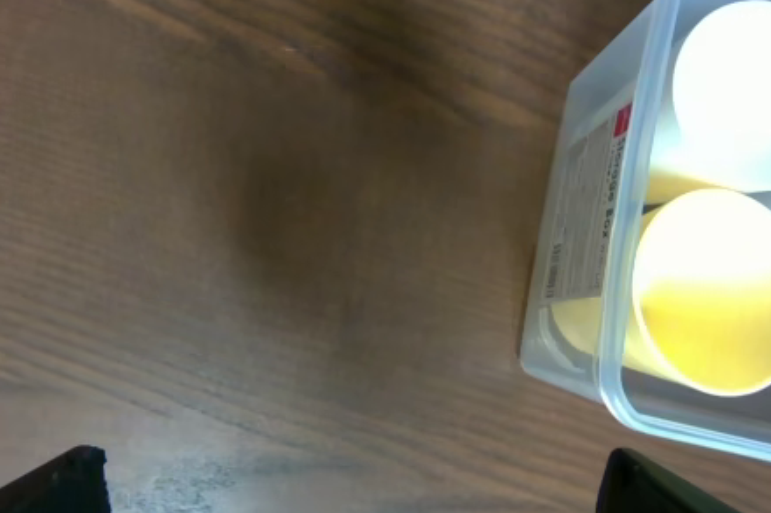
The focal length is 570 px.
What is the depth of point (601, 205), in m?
0.224
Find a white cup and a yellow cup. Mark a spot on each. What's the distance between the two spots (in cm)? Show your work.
White cup: at (756, 102), depth ≈ 22.3 cm
Yellow cup: at (721, 303), depth ≈ 24.1 cm
Gap in the image plane ≈ 8.1 cm
Depth gap = 24.1 - 22.3 = 1.8 cm
Total distance = √(gap in the image plane² + depth gap²) = √(8.1² + 1.8²) = 8.3 cm
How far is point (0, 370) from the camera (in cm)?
25.8
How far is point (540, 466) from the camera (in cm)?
28.8
